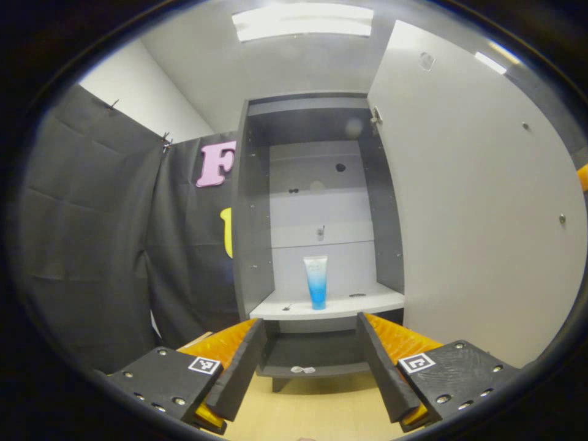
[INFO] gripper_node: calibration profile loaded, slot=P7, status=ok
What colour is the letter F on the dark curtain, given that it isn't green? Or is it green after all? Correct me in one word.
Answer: Pink
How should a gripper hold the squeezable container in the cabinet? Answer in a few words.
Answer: Gently, without squeezing it hard
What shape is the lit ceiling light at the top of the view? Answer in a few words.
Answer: A long rectangle
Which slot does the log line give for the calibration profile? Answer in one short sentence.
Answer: The log line gives slot P7.
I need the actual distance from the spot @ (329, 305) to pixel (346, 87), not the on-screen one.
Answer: Close to 2.453 meters.
